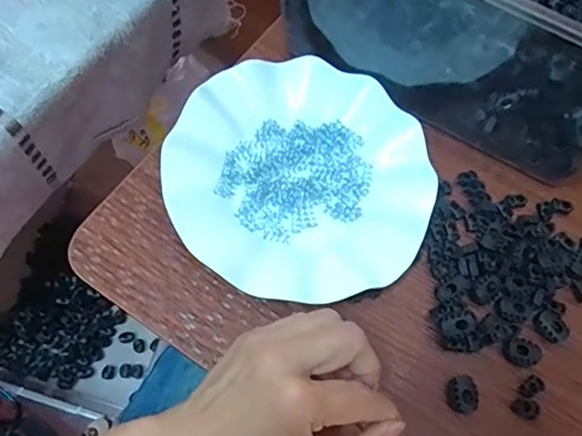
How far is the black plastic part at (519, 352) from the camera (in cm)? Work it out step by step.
Edge pixels: (502, 352), (542, 352)
Physical size ≈ 2.6 cm
Apparent size = 542 - 502 = 40 px
Focal length ≈ 510 px
Distance from the camera = focal length * physical size / apparent size = 510 * 2.6 / 40 = 33.1 cm
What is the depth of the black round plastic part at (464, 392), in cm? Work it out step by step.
Edge pixels: (464, 374), (464, 414)
Physical size ≈ 2.5 cm
Apparent size = 414 - 374 = 40 px
Distance from the camera = focal length * physical size / apparent size = 510 * 2.5 / 40 = 31.9 cm
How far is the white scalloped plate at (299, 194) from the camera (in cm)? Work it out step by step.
Edge pixels: (160, 178), (438, 180)
Physical size ≈ 19.8 cm
Apparent size = sqrt((438 - 160)^2 + (180 - 178)^2) = 278 px
Distance from the camera = focal length * physical size / apparent size = 510 * 19.8 / 278 = 36.3 cm
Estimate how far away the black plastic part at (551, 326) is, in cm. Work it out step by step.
Edge pixels: (542, 311), (560, 341)
Physical size ≈ 2.4 cm
Apparent size = sqrt((560 - 542)^2 + (341 - 311)^2) = 35 px
Distance from the camera = focal length * physical size / apparent size = 510 * 2.4 / 35 = 35.0 cm
